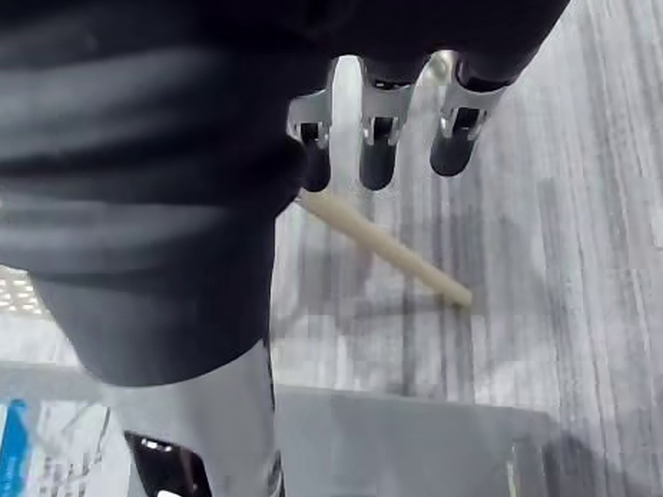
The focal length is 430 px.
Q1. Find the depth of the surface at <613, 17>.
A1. 60.6 cm

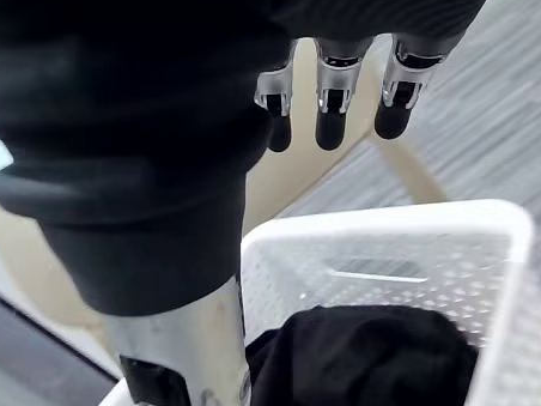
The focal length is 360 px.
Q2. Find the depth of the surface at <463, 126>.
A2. 113.6 cm

